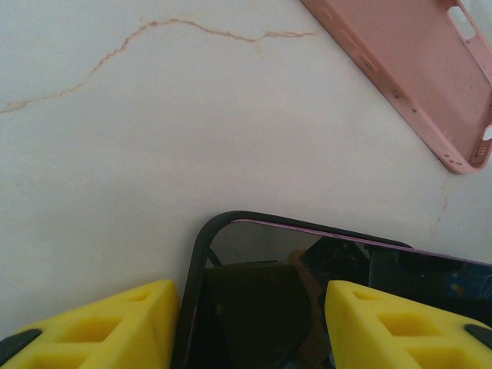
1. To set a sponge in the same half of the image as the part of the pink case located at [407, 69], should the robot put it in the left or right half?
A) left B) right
B
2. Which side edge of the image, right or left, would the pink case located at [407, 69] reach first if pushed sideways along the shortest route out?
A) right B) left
A
